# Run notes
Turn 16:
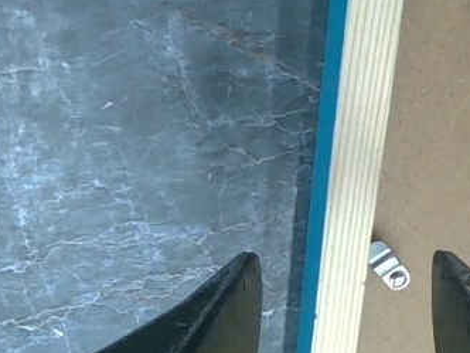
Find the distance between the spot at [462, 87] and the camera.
approximately 173 mm
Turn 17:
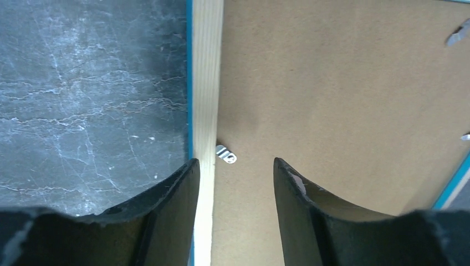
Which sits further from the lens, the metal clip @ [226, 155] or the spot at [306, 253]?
the metal clip @ [226, 155]
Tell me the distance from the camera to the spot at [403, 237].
approximately 36 mm
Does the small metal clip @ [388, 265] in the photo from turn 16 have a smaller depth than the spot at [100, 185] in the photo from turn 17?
no
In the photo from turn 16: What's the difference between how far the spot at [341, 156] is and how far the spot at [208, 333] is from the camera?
approximately 78 mm
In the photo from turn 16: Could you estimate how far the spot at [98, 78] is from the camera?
approximately 174 mm
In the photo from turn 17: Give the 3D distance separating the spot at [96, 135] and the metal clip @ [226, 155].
approximately 83 mm
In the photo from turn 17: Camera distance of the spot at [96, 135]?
approximately 146 mm
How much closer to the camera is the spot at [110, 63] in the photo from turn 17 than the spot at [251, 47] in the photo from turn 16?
44 mm
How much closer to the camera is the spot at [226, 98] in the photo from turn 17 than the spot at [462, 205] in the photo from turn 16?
30 mm
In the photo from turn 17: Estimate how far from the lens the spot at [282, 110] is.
approximately 170 mm
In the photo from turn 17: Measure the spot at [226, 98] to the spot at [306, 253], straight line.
approximately 104 mm
